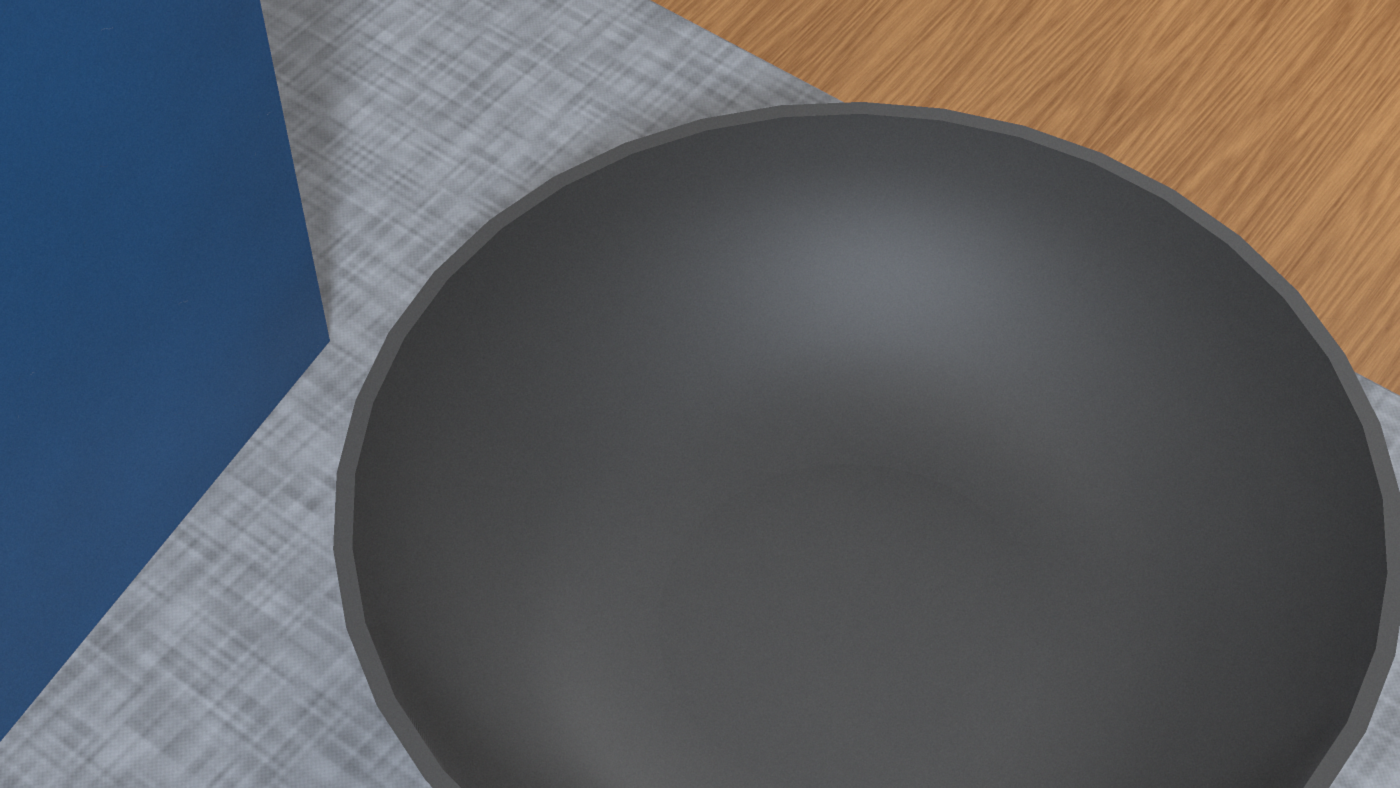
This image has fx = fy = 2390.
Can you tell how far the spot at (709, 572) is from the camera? about 42.1 cm
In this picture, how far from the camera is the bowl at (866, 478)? about 43.3 cm
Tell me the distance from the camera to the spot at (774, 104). about 49.6 cm
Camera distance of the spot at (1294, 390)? about 40.5 cm
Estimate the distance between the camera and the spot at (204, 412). about 42.5 cm
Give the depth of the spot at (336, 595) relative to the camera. about 42.3 cm
